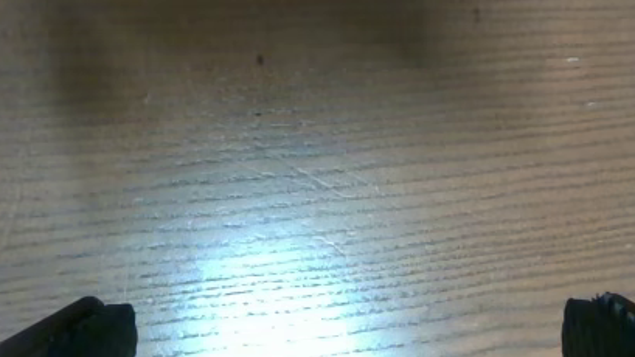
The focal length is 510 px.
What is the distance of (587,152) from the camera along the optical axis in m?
0.171

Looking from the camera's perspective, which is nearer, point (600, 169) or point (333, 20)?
point (333, 20)

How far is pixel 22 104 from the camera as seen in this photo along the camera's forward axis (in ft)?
0.453

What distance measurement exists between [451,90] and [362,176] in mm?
39

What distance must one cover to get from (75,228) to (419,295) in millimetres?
110

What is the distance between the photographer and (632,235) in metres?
0.183

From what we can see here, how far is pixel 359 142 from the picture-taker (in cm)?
15.6

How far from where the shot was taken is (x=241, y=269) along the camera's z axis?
6.29 inches

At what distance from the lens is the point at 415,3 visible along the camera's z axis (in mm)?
149

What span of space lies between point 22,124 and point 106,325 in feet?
0.234

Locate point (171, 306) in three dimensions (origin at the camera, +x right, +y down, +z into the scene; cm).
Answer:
(-4.4, 3.9, 15.9)

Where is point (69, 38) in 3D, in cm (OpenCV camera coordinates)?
(-6.6, -3.8, 13.6)

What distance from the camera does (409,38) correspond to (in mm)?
151

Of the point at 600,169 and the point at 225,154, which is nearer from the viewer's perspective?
the point at 225,154

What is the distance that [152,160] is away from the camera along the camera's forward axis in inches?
5.81

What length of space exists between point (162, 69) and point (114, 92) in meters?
0.014

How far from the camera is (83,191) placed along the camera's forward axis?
14.6cm

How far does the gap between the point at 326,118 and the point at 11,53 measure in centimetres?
8.6

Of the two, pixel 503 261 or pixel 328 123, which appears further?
pixel 503 261

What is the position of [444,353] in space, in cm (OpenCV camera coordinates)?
(4.6, 6.2, 18.0)

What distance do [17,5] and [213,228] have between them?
7.9cm
